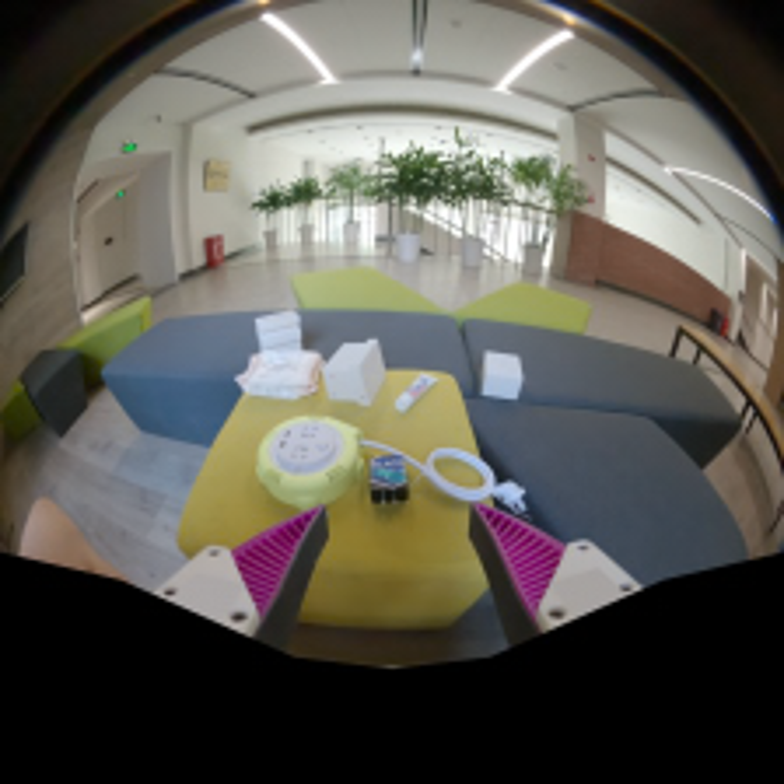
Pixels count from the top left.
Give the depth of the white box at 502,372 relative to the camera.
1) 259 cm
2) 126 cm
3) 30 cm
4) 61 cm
4
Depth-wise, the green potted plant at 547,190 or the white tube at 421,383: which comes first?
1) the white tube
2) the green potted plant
1
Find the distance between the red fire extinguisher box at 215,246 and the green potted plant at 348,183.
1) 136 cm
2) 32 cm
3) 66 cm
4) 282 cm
4
